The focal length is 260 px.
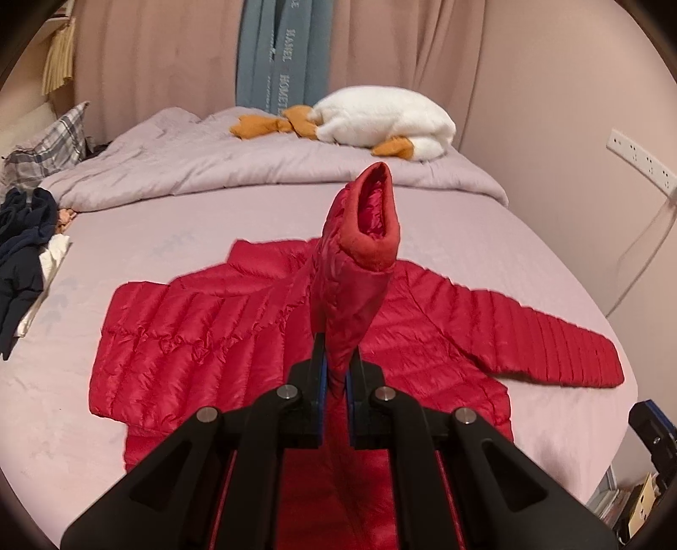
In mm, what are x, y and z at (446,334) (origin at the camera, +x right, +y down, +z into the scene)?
(137, 73, 305)

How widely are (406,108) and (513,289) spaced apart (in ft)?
1.896

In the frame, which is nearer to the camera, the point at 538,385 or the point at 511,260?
the point at 538,385

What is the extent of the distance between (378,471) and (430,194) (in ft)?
2.201

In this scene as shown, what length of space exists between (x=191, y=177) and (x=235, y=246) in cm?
33.8

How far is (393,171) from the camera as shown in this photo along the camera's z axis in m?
0.661

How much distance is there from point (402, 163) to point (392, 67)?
81.6 centimetres

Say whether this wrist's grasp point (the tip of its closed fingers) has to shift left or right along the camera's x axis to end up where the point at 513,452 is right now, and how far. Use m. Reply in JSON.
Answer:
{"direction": "right", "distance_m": 0.046}

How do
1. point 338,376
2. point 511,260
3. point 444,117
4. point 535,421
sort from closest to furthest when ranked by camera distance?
point 338,376 < point 535,421 < point 511,260 < point 444,117

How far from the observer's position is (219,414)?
6.2cm

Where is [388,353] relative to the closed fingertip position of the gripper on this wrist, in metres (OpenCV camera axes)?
(0.056, 0.051, 0.149)

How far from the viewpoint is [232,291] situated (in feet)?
1.042

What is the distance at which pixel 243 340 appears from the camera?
248 mm

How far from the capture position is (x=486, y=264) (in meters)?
0.460

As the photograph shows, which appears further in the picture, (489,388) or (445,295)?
(445,295)

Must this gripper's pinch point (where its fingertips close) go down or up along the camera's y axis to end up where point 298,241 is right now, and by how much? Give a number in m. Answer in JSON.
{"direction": "up", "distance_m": 0.090}

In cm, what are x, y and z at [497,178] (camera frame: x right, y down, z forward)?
(83.6, -51.8, 111.2)

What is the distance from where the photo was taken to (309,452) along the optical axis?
0.606ft

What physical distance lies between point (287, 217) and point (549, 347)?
0.527 m

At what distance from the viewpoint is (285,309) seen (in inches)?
10.92

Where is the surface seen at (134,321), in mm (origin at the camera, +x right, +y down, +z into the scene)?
(-234, 51, 228)

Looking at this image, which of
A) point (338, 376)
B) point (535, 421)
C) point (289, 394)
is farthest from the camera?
point (535, 421)

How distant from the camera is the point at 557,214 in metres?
0.783

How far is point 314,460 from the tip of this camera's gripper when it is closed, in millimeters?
133

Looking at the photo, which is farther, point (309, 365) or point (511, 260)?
point (511, 260)

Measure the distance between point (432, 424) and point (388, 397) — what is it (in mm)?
16

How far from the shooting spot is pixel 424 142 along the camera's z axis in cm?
69.1
